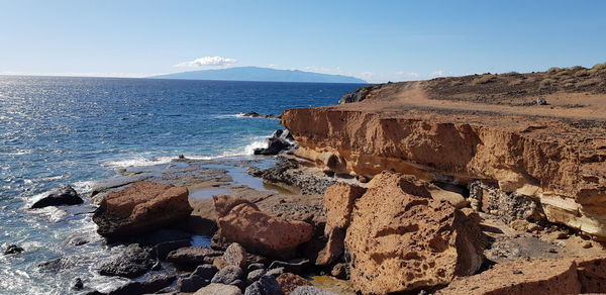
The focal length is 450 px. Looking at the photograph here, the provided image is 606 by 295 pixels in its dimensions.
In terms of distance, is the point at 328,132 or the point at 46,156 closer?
the point at 328,132

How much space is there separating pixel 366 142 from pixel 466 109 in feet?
19.2

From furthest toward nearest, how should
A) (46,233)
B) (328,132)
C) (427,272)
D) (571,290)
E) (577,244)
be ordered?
1. (328,132)
2. (46,233)
3. (577,244)
4. (427,272)
5. (571,290)

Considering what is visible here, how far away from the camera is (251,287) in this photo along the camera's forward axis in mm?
11844

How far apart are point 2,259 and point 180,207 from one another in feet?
21.4

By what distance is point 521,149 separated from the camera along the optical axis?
16.5 metres

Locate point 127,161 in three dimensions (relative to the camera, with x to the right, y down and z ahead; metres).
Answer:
(-13.74, 1.07, 35.12)

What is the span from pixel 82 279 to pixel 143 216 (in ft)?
11.8

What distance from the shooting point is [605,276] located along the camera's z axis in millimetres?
8984

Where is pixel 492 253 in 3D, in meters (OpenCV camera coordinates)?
(6.00, 3.34, 14.18)

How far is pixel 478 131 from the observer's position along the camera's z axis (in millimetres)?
18500

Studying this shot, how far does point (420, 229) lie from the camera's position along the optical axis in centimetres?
1112

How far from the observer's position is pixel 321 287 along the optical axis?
45.0ft

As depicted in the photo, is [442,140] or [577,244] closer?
[577,244]

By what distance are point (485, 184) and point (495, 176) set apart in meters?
0.81

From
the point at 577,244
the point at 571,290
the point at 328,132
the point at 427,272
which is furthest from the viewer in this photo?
the point at 328,132

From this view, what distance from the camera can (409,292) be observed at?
35.1ft

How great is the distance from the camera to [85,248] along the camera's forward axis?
1744 centimetres

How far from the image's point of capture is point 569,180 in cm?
1458

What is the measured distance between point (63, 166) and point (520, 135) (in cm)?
3016

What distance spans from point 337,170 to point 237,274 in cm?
1347

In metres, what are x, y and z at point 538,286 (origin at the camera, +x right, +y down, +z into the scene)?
(4.10, 2.41, 7.79)

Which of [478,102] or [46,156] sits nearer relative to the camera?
[478,102]
